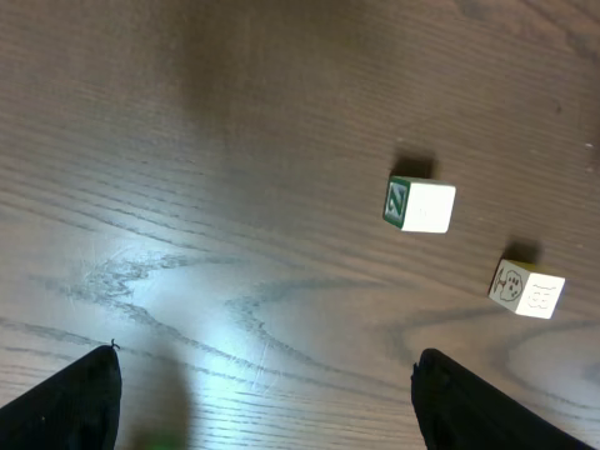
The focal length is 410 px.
Input: For the next grasp on the whitish block @ [524, 289], shift left or shift right?
Output: right
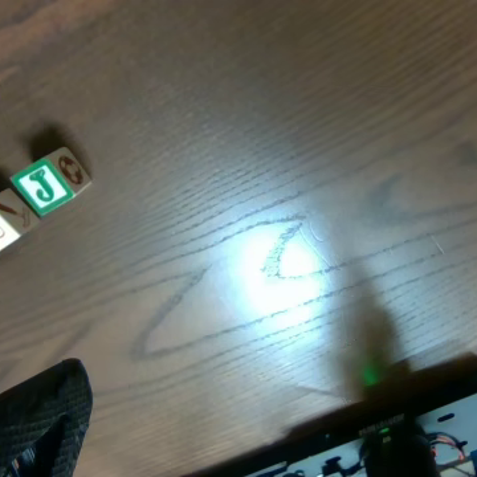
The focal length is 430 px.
Input: For the next grasp on the green block @ [43, 187], shift left or shift right?
Output: left
